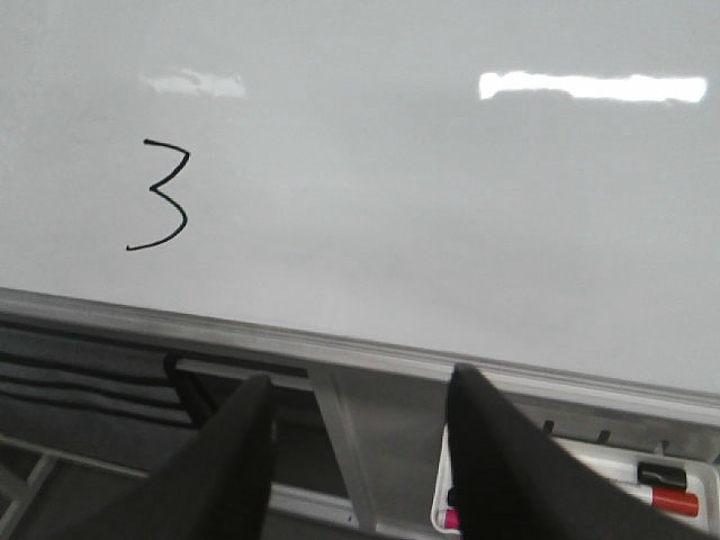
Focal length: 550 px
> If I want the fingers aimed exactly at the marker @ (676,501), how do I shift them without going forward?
Roughly 228 mm to the right and 235 mm down.
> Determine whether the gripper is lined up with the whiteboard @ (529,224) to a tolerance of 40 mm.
no
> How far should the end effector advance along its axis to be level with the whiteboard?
187 mm.
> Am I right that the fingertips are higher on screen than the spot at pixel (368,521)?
Yes.
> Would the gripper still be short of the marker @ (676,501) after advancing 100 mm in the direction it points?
yes
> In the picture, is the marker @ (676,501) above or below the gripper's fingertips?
The marker @ (676,501) appears below the gripper's fingertips in the picture.
